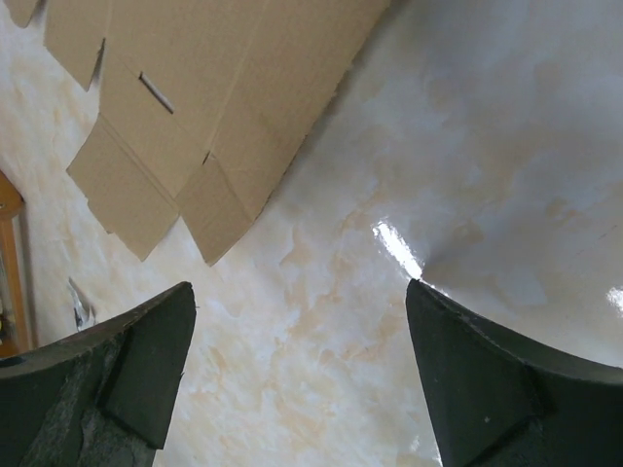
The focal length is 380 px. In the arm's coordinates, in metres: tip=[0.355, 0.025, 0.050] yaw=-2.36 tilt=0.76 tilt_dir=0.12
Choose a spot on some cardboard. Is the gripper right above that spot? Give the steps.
Cardboard: at (217, 87)
Going straight down, the gripper lands at: (346, 256)
Error right in the picture: about -0.072 m
Error up in the picture: about 0.070 m
Picture right, in the arm's axes = (cos(yaw), sin(yaw)) = (cos(-2.36), sin(-2.36)) = (-0.710, -0.704)
Picture up, in the arm's axes = (-sin(yaw), cos(yaw)) = (0.704, -0.710)
Move = error right * picture right + error up * picture up = -0.072 * (-0.710, -0.704) + 0.070 * (0.704, -0.710) = (0.100, 0.001) m
Target = tip + move = (0.355, 0.025) + (0.100, 0.001) = (0.455, 0.026) m
Length of the move = sqrt(0.100^2 + 0.001^2) = 0.100 m
Lined up (within 0.02 m)? 0.100 >= 0.02, so no
